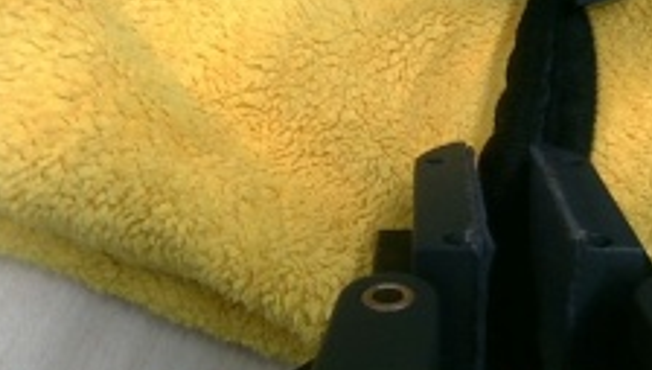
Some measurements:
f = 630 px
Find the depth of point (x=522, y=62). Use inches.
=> 4.3 in
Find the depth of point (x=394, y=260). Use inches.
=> 3.3 in
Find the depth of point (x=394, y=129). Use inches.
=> 4.1 in
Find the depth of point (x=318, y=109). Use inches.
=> 4.2 in
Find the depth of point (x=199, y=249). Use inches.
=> 3.8 in
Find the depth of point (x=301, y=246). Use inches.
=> 3.7 in
